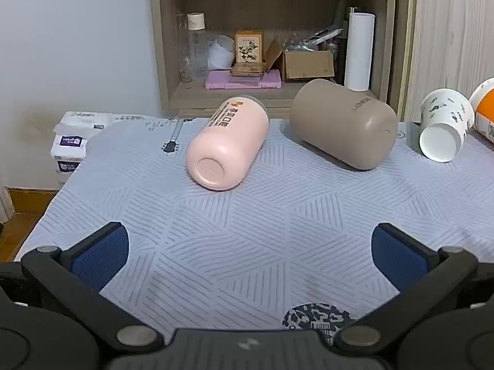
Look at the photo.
- hey, in this photo is the pink cup on the left or right side of the tan canister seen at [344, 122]?
= left
- Hey, can you tell me if the tan canister is wider than 0.04 m?
= Yes
- Which way in the image, up or down, should the robot move the patterned grey-white cloth seen at [265, 249] to put it at the tan canister?
= up
- Toward the patterned grey-white cloth seen at [265, 249] in the image: is the pink cup moved up or down?
= down
- Is the pink cup too wide to go between the gripper's fingers at their full opening of 0.14 m?
= No
- Someone wants to drag the tan canister to the patterned grey-white cloth seen at [265, 249]. Do they drag it right or left in the picture?
= left
